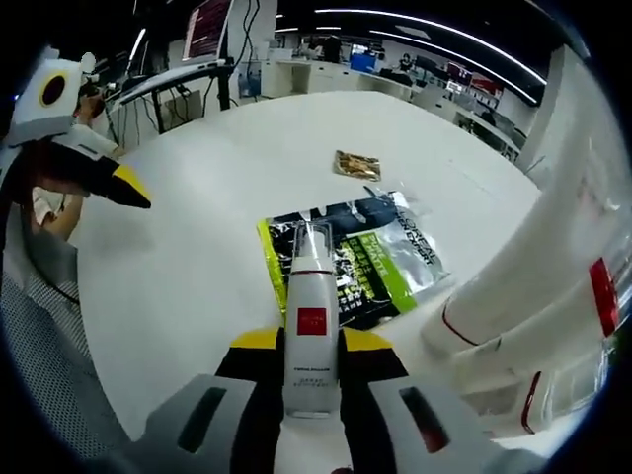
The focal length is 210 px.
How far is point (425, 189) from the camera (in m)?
0.256
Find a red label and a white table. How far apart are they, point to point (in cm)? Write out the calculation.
Red label: pixel (311, 317), depth ≈ 10.5 cm
White table: pixel (198, 257), depth ≈ 15.7 cm
Difference in the image plane ≈ 9.9 cm
Depth difference = 15.7 - 10.5 = 5.2 cm
Total distance = √(difference in the image plane² + depth difference²) = √(9.9² + 5.2²) = 11.2 cm
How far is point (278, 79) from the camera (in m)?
2.711
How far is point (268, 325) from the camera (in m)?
0.129
